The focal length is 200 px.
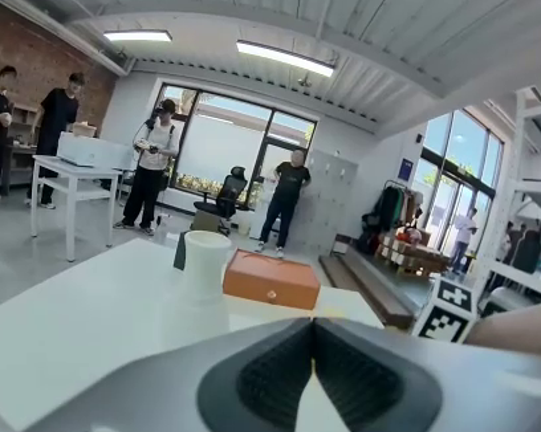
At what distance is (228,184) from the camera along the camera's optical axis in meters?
3.35

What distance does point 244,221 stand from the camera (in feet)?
12.18

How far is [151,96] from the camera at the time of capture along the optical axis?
3.60 metres

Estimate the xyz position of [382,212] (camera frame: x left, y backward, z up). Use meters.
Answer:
(-2.089, -3.377, 0.067)

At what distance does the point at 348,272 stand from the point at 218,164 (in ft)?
10.36

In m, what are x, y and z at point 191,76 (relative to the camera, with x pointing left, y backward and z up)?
(1.632, -3.458, 2.713)

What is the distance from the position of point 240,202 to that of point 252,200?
243 millimetres

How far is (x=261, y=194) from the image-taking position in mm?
3419

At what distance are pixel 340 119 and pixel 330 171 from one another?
47.11 inches

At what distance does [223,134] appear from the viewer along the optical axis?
155.15 inches

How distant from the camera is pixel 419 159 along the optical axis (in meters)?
3.60

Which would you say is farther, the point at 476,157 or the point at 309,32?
the point at 476,157

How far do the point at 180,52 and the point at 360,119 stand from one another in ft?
11.63

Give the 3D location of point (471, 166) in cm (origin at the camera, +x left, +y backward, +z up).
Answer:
(-486.8, -337.3, 128.5)

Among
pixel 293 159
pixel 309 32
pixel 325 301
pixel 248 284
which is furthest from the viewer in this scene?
pixel 293 159

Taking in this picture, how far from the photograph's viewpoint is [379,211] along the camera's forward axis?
3410mm

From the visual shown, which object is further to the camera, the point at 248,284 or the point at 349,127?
the point at 349,127

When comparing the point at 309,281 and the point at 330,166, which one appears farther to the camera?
the point at 330,166

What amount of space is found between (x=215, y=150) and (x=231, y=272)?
12.953 ft

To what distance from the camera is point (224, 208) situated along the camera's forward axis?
3.18m

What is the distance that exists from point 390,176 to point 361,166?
69.1 cm

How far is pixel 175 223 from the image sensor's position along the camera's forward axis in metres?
3.27

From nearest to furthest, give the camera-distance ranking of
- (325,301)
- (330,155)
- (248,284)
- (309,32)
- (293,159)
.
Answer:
1. (248,284)
2. (325,301)
3. (309,32)
4. (293,159)
5. (330,155)
